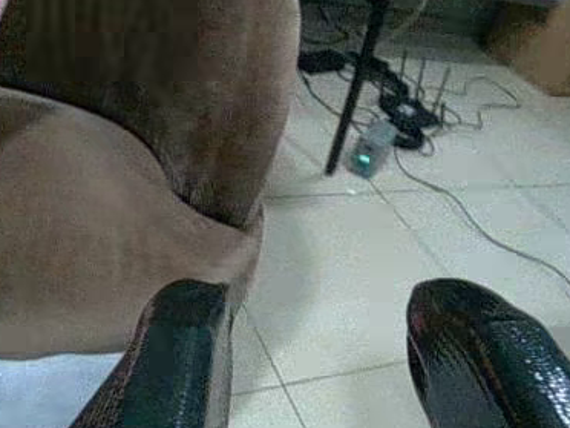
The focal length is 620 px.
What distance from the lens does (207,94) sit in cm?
78.3

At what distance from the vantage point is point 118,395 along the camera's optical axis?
6.5cm

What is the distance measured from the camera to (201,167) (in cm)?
81.5

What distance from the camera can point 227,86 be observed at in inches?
30.34

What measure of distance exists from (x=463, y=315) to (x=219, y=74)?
2.386 feet

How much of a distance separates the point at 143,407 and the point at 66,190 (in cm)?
76.0

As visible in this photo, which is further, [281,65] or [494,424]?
[281,65]

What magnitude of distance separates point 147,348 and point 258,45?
0.740 metres

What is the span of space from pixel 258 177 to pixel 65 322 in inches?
11.74

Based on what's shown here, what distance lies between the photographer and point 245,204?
32.69 inches

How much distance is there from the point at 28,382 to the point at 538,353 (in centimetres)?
59.2

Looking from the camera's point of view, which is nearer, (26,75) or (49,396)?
(49,396)

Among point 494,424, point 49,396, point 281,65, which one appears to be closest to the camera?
point 494,424

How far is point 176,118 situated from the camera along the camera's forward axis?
836 millimetres

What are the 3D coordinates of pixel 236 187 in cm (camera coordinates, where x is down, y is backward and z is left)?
(-3.3, -81.0, 6.4)

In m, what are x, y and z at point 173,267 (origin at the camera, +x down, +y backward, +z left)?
(0.066, -0.755, 0.137)

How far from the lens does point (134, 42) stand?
910mm

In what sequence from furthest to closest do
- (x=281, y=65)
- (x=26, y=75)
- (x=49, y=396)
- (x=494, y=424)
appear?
1. (x=26, y=75)
2. (x=281, y=65)
3. (x=49, y=396)
4. (x=494, y=424)

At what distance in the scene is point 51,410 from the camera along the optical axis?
574 mm

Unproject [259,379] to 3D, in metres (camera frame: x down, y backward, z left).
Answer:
(0.301, -1.112, 0.047)

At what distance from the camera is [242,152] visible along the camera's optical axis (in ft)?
2.562
